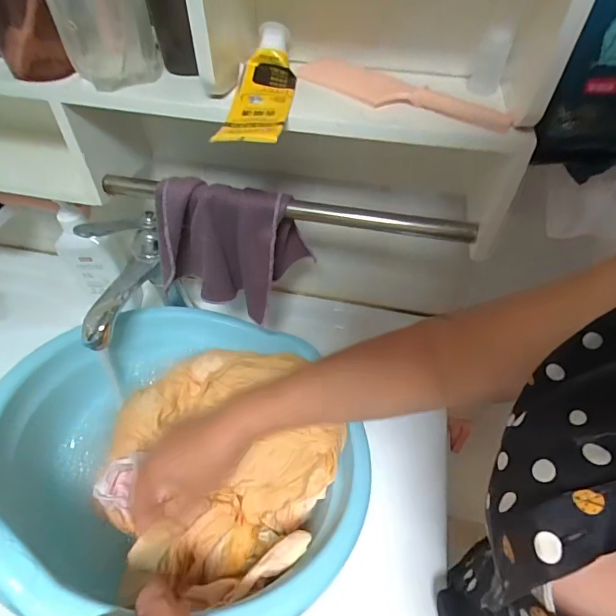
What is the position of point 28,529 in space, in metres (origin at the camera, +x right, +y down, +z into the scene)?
(-0.331, 0.263, 0.480)

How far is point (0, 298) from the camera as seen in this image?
0.666 meters

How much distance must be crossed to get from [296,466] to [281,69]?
39.7 cm

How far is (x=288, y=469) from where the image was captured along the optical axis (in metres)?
0.449

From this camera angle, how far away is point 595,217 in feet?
1.331

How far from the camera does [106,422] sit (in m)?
0.527

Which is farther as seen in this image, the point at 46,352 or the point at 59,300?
the point at 59,300

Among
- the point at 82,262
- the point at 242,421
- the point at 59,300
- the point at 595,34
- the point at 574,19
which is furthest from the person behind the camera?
the point at 59,300

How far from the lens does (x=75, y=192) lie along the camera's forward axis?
1.391 feet

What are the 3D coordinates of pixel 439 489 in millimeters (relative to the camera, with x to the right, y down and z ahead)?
(152, 210, 469)

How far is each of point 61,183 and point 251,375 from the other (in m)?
0.290

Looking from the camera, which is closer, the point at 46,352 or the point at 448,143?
the point at 448,143

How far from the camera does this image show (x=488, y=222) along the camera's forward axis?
0.356m

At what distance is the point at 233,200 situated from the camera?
395 millimetres

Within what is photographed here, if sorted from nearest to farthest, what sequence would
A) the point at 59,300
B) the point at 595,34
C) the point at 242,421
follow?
the point at 595,34 → the point at 242,421 → the point at 59,300

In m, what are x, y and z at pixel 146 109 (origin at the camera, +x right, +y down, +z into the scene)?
(-0.134, -0.164, 0.336)

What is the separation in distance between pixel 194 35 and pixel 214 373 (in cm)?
36.3

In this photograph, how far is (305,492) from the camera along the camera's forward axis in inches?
18.17

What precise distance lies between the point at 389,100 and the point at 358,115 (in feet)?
0.099

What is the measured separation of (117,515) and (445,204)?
49.1cm

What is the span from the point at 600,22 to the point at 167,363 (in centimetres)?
56.3

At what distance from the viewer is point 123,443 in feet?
1.588

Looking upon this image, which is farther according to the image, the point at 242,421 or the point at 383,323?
the point at 383,323
